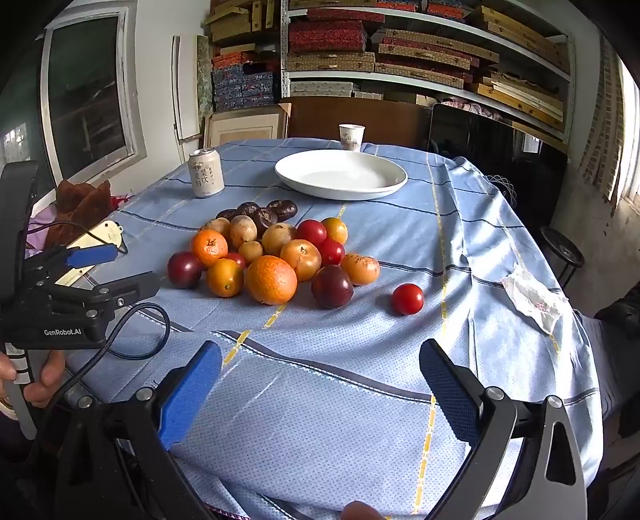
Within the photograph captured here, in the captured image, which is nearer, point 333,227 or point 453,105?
point 333,227

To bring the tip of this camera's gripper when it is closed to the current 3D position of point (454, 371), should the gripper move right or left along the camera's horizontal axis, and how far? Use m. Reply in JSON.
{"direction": "right", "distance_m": 0.049}

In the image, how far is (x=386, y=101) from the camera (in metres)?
1.146

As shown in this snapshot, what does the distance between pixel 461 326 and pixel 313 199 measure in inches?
11.94

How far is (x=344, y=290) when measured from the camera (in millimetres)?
217

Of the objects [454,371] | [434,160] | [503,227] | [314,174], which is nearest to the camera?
[454,371]

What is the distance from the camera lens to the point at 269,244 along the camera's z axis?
0.275 metres

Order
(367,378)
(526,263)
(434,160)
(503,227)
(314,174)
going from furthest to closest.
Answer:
(434,160) > (314,174) > (503,227) > (526,263) > (367,378)

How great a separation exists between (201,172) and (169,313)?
0.303m

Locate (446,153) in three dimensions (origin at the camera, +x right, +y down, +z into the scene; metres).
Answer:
(0.703, -0.671, 1.144)

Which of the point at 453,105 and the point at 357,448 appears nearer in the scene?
the point at 357,448

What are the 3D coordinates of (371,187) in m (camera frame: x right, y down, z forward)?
(0.095, -0.164, 0.446)

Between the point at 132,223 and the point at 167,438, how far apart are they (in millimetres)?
470

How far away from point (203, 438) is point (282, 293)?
0.444 feet

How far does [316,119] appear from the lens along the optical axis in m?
1.315

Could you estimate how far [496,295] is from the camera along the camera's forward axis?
0.246m

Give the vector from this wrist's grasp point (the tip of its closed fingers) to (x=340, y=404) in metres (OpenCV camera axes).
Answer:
(0.012, 0.053, 0.022)

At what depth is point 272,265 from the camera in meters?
0.212

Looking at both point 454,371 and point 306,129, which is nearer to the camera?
point 454,371

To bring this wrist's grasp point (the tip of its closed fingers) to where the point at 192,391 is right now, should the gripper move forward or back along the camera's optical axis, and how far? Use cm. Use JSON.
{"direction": "back", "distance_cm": 5.3}

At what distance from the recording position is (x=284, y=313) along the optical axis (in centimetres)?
22.5

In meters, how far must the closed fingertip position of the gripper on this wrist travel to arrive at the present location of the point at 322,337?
0.071

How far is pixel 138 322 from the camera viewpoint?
7.42 inches

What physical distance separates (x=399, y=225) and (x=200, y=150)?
399mm

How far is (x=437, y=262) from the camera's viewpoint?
0.291 m

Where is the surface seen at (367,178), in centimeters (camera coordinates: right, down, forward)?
(9.6, -19.8, 48.3)

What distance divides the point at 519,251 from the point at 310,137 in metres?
1.419
